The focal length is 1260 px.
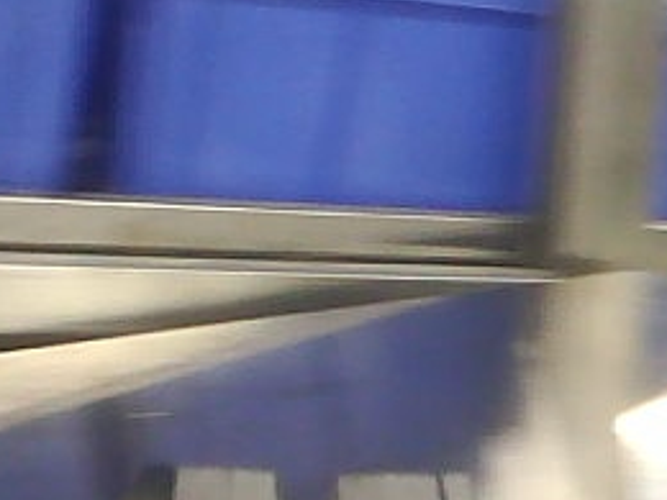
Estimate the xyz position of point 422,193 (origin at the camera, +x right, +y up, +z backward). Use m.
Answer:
(0.058, 0.037, -0.835)

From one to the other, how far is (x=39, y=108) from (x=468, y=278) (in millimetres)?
291

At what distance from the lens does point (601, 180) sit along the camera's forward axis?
2.696 feet

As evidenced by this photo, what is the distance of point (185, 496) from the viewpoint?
0.107 meters

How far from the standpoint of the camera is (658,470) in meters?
0.546

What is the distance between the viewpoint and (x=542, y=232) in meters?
0.838

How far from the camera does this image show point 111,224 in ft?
2.349

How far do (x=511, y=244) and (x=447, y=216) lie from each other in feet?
0.155

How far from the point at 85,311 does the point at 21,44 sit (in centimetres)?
15.5

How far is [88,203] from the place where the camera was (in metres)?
0.713

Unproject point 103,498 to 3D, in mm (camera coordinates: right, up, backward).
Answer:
(-94, -102, -516)

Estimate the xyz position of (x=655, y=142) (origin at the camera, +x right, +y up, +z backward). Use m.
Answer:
(0.205, 0.069, -0.825)

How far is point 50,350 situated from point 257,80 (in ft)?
0.704

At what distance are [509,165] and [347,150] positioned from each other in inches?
4.61

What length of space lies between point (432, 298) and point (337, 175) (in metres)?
0.101

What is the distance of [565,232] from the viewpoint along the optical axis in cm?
82.5

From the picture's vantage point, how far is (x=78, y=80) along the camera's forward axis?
735 mm

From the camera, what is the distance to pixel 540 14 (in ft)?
2.738
